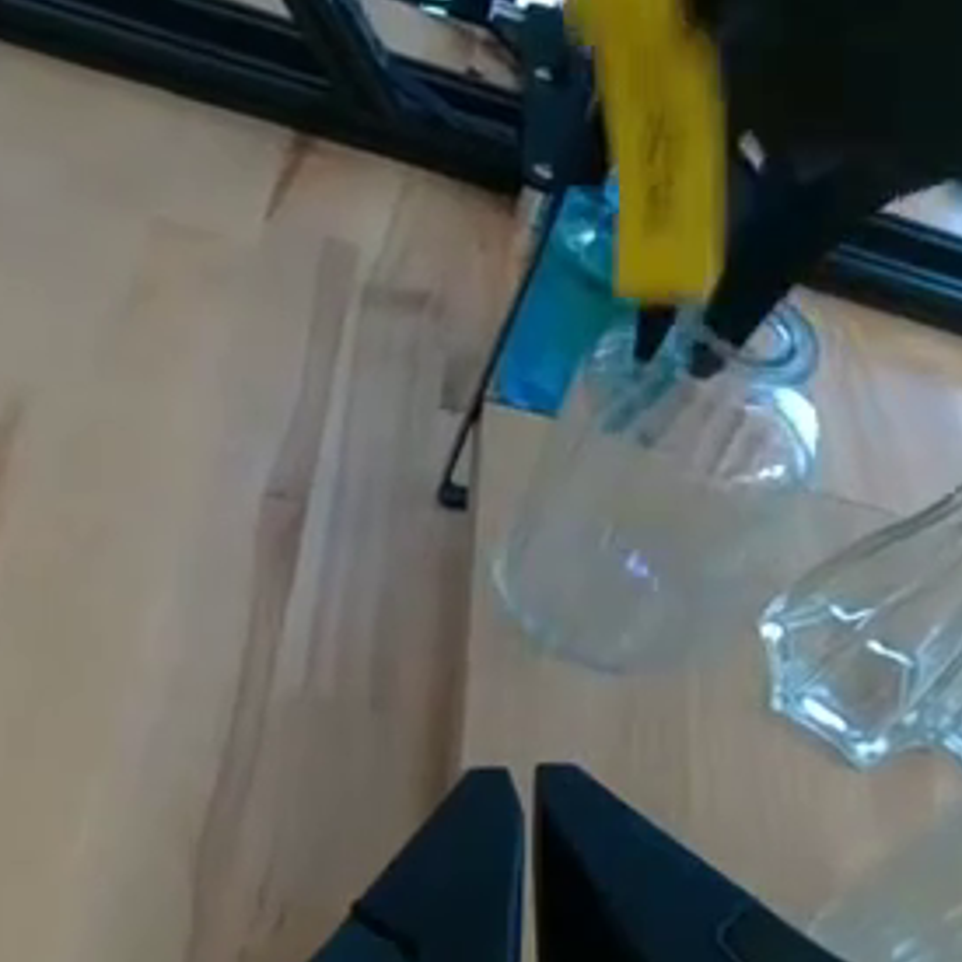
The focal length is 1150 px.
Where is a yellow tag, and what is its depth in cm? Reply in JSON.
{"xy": [655, 71], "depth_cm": 19.0}
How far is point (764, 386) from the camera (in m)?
0.276
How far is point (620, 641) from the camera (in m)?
0.339
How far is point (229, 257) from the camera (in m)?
0.483
